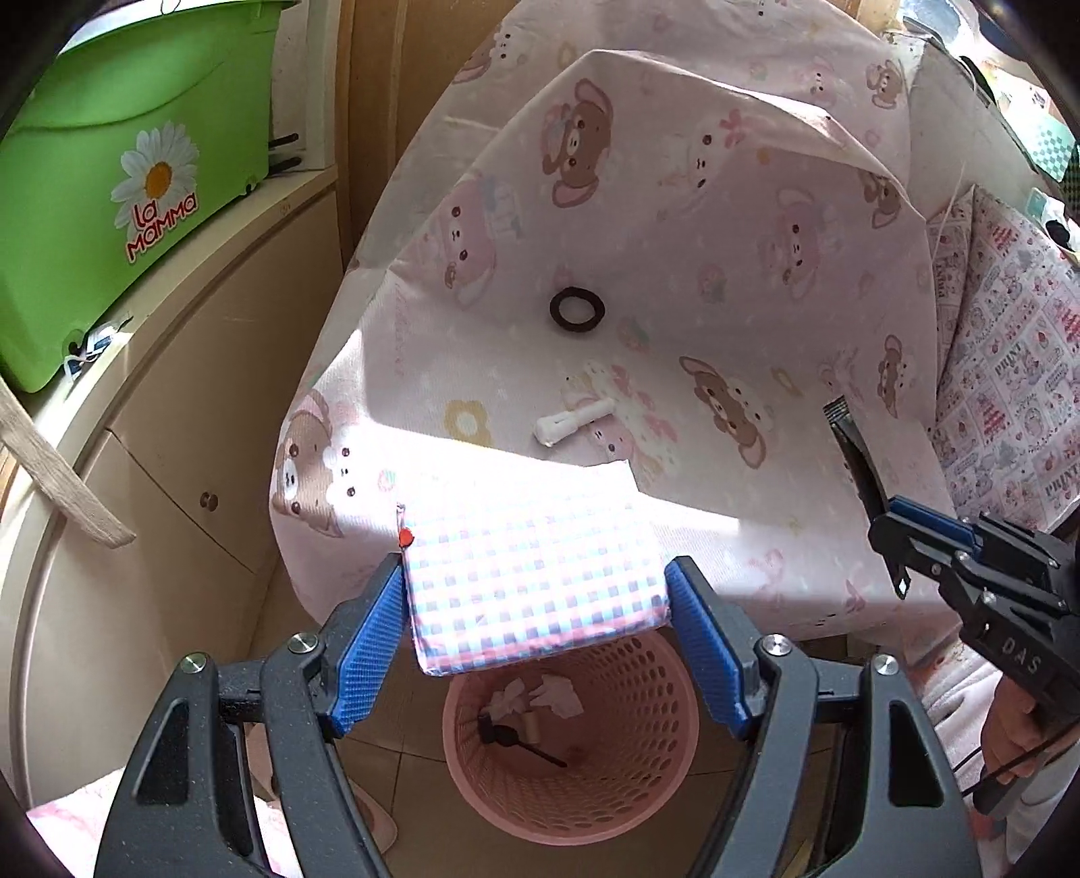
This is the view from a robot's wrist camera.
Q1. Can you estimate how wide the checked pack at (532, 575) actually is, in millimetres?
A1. 49

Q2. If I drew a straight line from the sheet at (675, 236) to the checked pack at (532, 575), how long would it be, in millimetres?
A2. 263

